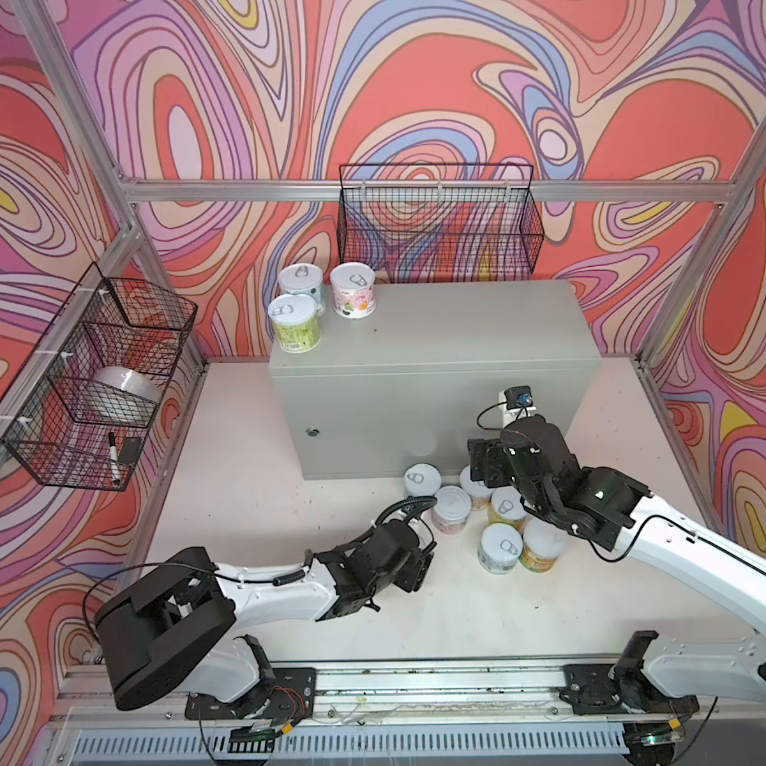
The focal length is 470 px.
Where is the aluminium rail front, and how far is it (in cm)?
(385, 695), 76.2 cm
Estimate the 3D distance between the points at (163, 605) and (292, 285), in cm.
50.1
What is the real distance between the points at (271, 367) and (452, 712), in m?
0.61
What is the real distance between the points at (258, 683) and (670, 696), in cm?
55.4
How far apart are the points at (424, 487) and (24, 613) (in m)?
0.66
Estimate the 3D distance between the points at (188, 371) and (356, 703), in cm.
89.4
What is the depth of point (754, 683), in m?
0.49
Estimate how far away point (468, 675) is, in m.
0.78
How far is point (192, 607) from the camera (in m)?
0.48
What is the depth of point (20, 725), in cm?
67.3
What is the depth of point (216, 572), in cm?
47.9
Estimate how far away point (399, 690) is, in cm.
76.6
